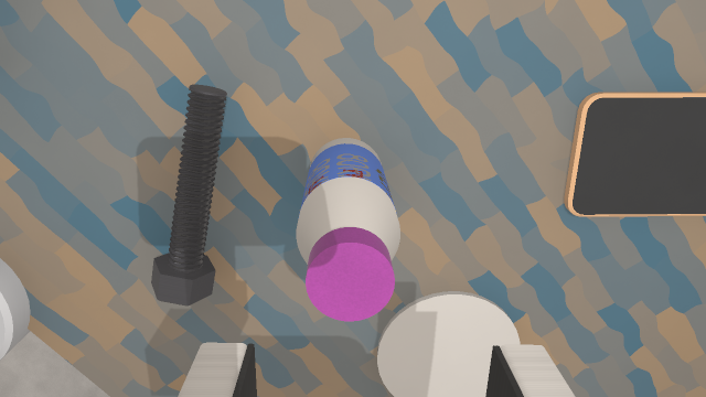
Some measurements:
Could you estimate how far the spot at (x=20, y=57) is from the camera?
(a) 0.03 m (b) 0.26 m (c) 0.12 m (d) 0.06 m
b
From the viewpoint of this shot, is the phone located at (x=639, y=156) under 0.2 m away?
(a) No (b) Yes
a
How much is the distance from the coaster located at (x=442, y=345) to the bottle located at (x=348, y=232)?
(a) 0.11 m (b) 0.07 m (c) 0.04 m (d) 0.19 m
d
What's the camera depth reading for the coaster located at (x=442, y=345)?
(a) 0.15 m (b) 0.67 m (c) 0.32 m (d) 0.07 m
c
